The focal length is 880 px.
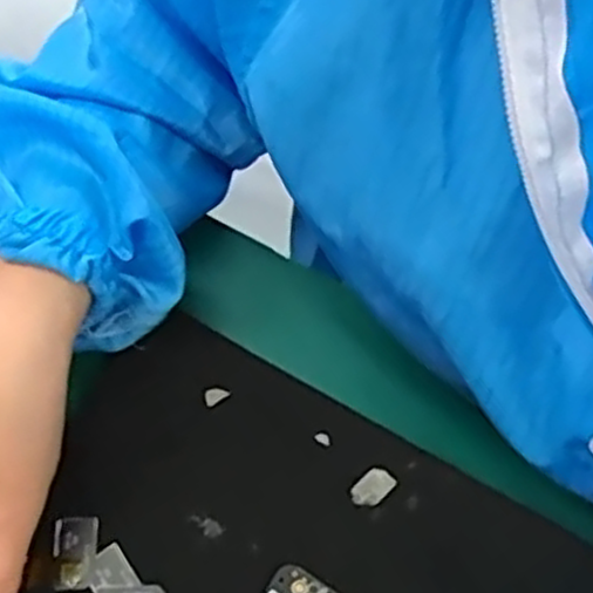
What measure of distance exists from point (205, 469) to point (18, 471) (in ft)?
0.263

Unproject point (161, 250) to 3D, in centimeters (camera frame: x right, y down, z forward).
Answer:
(-5.1, -1.8, 32.6)

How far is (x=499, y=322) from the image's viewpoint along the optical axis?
27.4 cm

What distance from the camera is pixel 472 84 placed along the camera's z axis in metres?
0.242

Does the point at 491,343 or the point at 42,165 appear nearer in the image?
the point at 491,343

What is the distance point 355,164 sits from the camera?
0.870 feet

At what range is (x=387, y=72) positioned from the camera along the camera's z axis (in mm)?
244

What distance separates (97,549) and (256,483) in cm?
6.4

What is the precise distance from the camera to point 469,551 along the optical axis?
1.092 feet

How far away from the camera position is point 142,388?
0.355 meters

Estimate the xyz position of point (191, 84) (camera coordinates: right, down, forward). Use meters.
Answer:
(-0.043, -0.088, 0.357)

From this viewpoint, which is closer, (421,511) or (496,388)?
(496,388)

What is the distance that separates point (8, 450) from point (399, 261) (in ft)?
0.461

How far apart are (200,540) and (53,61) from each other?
0.203 meters

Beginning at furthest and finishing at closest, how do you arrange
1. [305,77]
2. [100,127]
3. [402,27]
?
[100,127], [305,77], [402,27]

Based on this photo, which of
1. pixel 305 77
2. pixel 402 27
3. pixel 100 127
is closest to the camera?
pixel 402 27

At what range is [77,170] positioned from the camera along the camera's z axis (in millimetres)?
325

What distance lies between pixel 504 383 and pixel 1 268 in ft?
0.569

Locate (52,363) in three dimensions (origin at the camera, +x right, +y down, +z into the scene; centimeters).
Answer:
(-8.3, 2.3, 29.7)

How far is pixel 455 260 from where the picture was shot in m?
0.266

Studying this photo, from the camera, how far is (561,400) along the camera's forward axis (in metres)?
0.277
